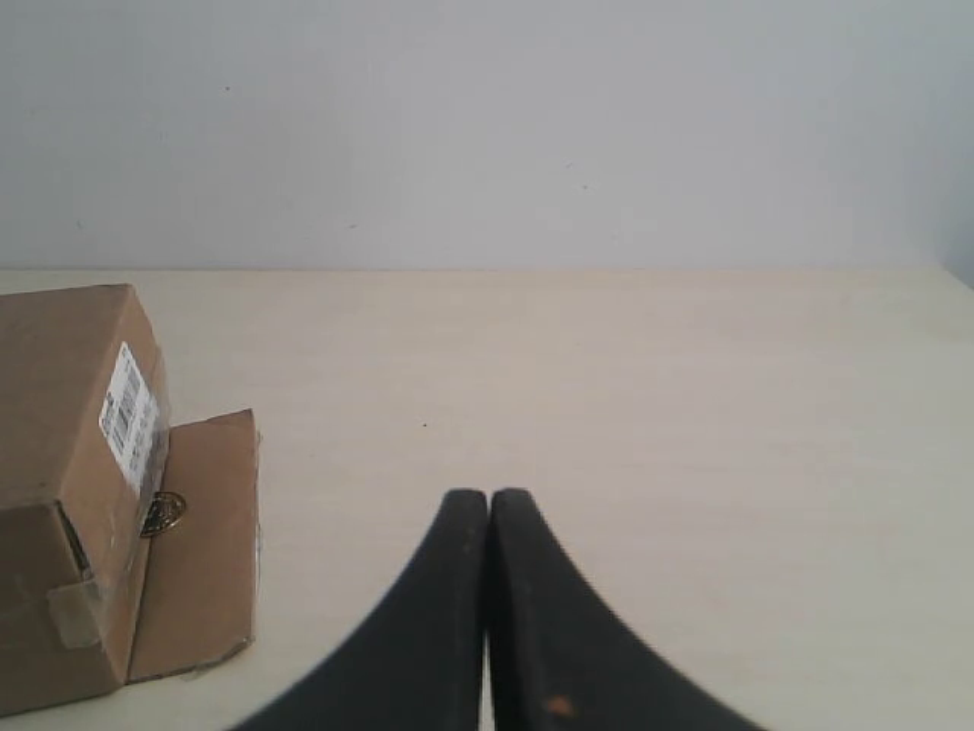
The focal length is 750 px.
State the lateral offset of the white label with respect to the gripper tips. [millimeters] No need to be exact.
left 165mm

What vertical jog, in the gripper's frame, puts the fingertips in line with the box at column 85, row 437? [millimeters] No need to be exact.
down 71mm

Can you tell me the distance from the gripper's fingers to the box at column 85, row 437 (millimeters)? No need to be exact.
239mm

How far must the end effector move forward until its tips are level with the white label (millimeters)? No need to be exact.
225mm

